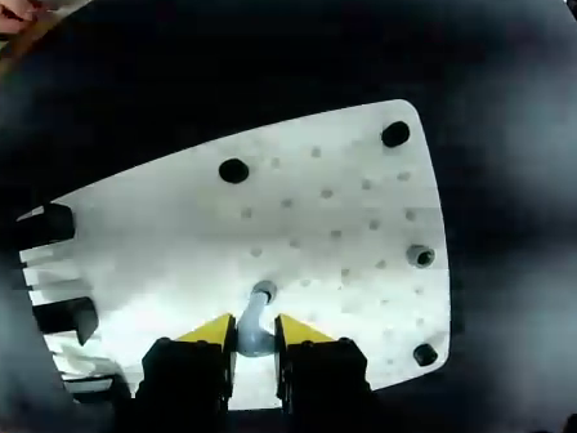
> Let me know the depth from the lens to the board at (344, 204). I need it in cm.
13 cm.
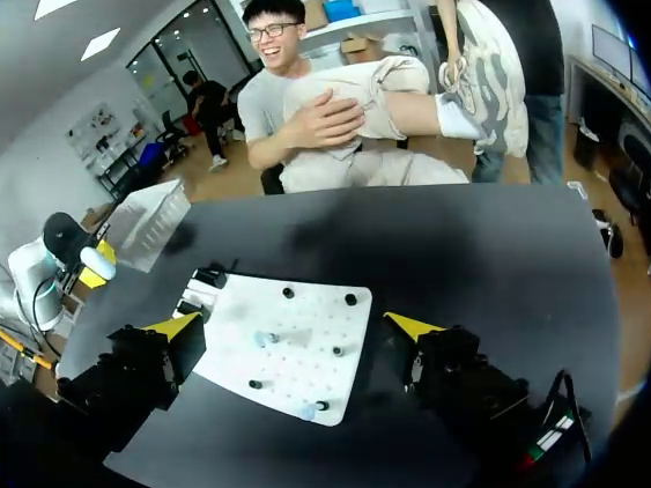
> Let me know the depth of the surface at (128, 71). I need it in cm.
249 cm.
